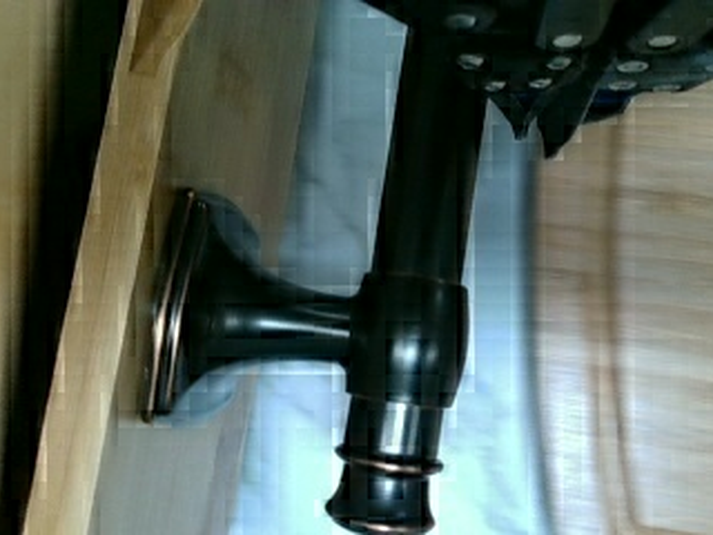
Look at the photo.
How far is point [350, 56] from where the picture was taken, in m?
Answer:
Approximately 0.244 m
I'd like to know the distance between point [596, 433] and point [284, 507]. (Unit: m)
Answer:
Approximately 0.105 m
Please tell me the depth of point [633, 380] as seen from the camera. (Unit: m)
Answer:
Approximately 0.216 m
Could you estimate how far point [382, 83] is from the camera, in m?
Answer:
Approximately 0.241 m
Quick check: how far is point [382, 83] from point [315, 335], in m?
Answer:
Approximately 0.145 m
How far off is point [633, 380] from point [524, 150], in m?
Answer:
Approximately 0.084 m
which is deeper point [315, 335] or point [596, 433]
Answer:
Point [596, 433]
